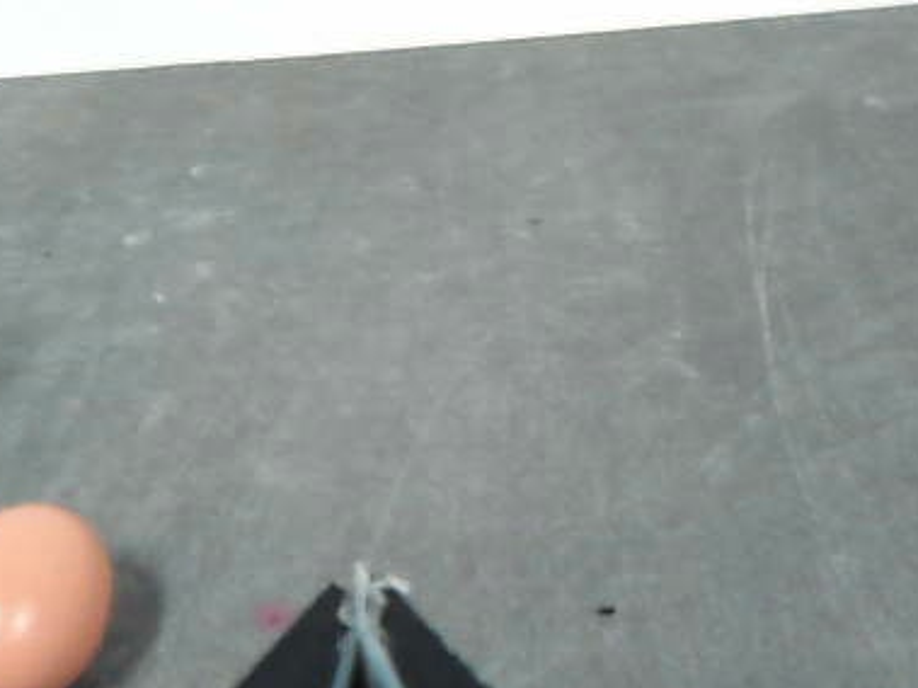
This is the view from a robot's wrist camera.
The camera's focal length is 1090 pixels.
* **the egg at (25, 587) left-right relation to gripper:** Left
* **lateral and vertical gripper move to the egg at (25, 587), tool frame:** 0.084 meters to the left; 0.067 meters down
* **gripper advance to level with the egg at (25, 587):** 0.116 meters
